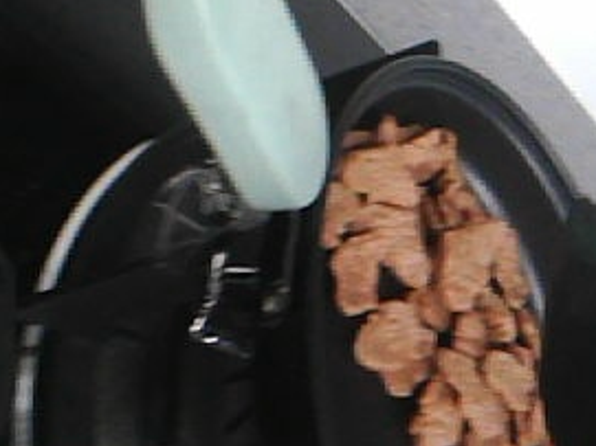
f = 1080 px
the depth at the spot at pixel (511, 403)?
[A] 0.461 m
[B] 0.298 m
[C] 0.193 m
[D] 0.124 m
[B]
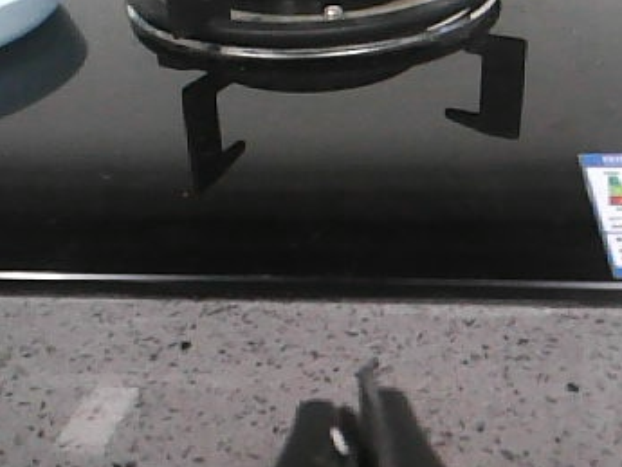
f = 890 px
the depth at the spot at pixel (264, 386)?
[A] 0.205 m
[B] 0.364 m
[A]
